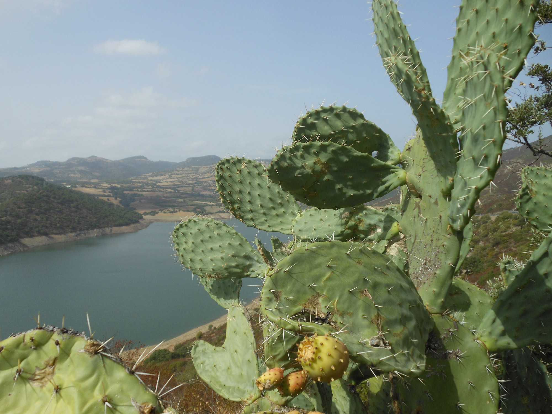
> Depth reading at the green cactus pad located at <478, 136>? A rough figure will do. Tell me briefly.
Roughly 21in.
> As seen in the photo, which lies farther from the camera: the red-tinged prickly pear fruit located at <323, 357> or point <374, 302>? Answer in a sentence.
The farther one is point <374, 302>.
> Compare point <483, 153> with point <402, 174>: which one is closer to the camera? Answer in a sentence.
Point <483, 153> is closer to the camera.
